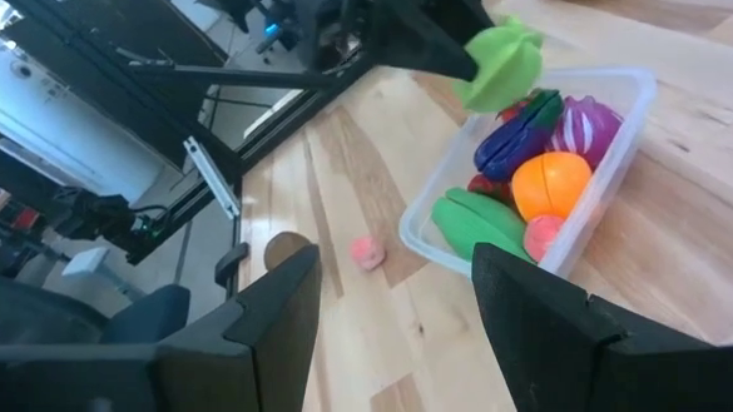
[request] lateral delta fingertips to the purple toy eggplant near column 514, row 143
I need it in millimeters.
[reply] Right by 96 mm
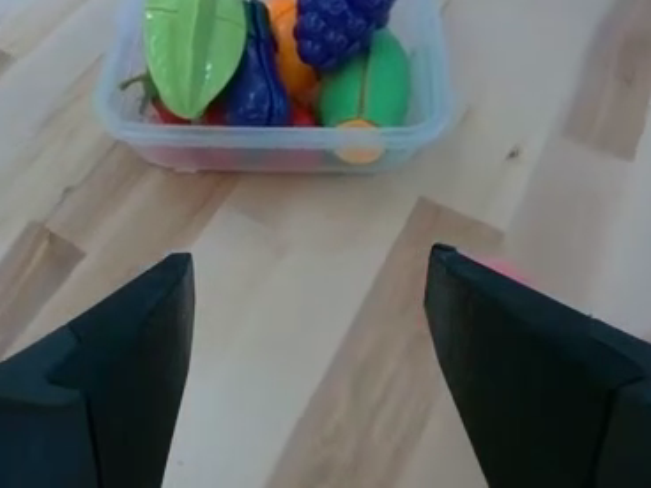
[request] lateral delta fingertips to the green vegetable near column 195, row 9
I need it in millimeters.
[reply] Left by 37 mm
